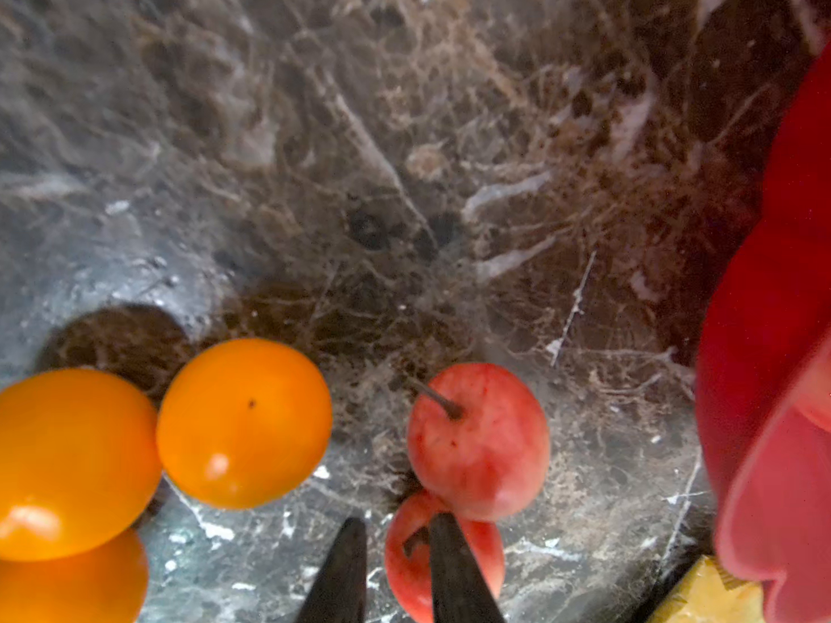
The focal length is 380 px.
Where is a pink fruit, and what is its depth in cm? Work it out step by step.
Position in the image: (480, 455)
Edge pixels: (428, 397), (539, 489)
Span in the image = √((539 − 428)² + (489 − 397)²) = 144 px
Actual span ≈ 3.3 cm
Distance from the camera = focal length × actual span ÷ span in the image = 380 × 3.3 ÷ 144 = 8.7 cm
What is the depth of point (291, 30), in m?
0.069
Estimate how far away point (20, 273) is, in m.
0.073
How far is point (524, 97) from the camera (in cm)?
8.5
